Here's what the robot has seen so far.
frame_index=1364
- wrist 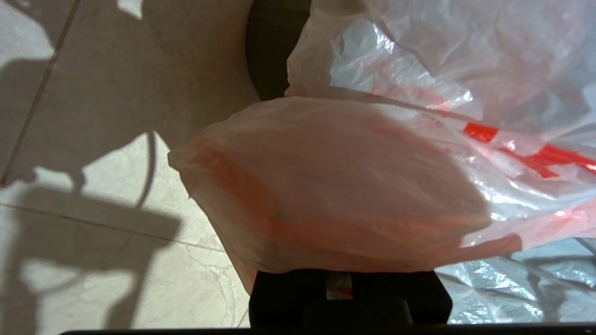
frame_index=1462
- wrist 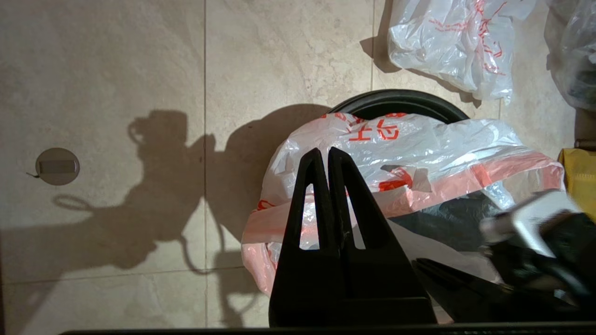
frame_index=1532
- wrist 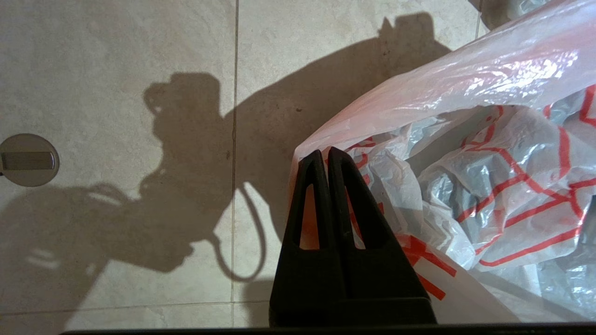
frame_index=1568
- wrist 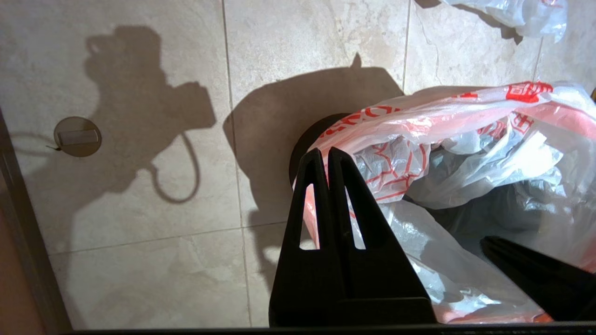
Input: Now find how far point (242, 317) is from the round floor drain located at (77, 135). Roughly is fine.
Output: roughly 428 millimetres
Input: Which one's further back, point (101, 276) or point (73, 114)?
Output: point (101, 276)
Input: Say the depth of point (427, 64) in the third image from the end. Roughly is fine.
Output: roughly 517 millimetres
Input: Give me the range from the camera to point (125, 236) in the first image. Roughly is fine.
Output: roughly 324 millimetres
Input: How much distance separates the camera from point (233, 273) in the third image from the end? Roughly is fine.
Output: roughly 541 millimetres
